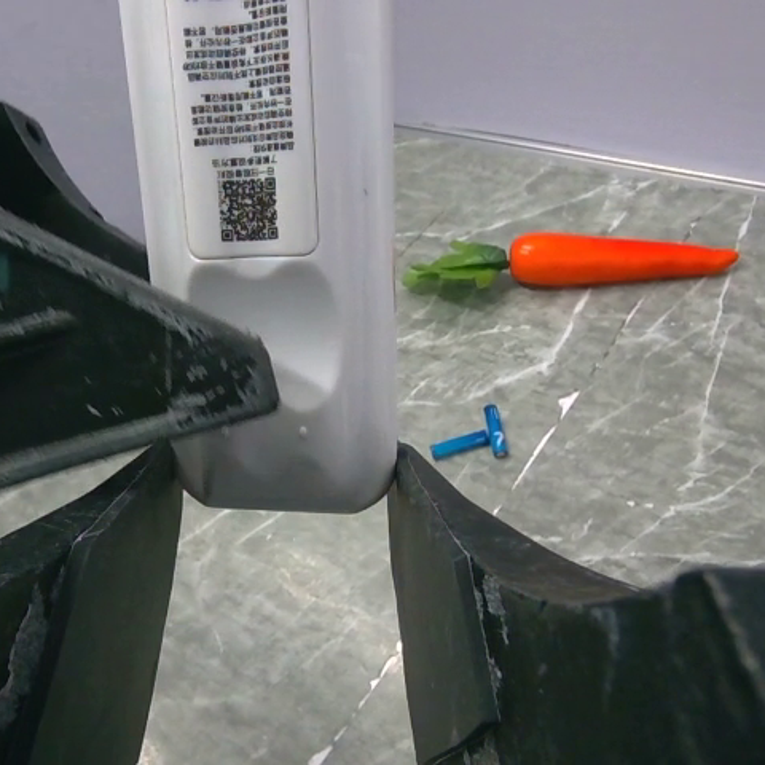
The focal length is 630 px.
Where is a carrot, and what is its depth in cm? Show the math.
Position in the image: (544, 258)
Opposite edges: (509, 259), (737, 259)
Apparent span = 737 - 509 = 228 px
True span ≈ 17.8 cm
Depth = focal length × true span / apparent span = 630 × 17.8 / 228 = 49.2 cm
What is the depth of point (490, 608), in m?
0.061
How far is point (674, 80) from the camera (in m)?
0.570
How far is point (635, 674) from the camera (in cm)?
3.9
